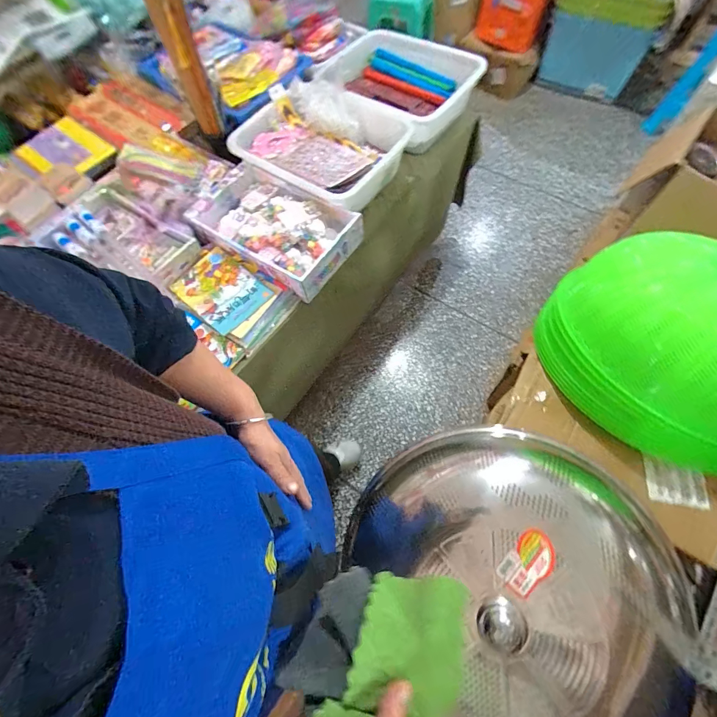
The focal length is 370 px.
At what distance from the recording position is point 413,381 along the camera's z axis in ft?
4.627

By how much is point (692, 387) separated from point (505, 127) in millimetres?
1922

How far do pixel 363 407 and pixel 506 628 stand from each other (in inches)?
35.31

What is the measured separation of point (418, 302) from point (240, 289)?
0.823m

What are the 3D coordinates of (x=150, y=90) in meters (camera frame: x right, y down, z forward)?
(-0.731, -0.940, 1.311)

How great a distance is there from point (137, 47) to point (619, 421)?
1.910 metres

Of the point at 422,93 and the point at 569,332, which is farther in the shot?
the point at 422,93

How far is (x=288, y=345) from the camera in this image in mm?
1068

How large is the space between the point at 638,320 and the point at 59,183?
1.619 m

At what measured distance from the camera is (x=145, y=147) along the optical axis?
1.151 metres

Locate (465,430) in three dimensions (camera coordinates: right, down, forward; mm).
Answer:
(229, 155, 785)

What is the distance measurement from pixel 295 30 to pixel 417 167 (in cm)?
67.1

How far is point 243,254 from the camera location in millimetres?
963

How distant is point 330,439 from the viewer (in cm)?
132.5

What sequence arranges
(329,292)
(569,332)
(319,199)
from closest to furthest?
1. (569,332)
2. (319,199)
3. (329,292)

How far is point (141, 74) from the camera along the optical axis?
1362mm

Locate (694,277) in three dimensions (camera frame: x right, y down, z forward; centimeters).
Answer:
(56.5, -13.6, 62.7)

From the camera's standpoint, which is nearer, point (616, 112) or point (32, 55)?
point (32, 55)

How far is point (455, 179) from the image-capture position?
4.185 feet

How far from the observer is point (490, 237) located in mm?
1712

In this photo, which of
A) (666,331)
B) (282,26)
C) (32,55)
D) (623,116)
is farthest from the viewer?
(623,116)

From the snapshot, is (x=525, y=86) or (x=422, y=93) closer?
(x=422, y=93)

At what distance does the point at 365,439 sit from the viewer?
131.9 cm
